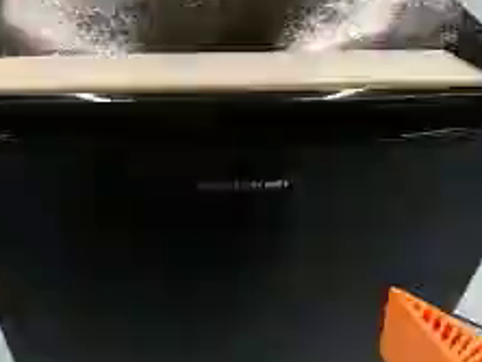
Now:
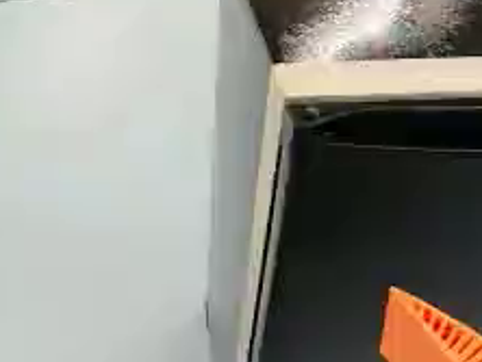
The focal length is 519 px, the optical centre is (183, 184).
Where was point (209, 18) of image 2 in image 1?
hidden
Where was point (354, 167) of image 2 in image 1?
out of view
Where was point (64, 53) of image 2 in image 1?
hidden
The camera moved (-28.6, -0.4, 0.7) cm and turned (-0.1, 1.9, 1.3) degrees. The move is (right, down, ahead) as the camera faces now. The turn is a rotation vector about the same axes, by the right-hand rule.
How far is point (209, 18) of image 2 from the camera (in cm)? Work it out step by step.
Match in image 1: hidden, so can't triangulate
Depth ≈ 246.7 cm
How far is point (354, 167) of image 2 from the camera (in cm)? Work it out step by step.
Match in image 1: out of view, so can't triangulate
Depth ≈ 38.3 cm
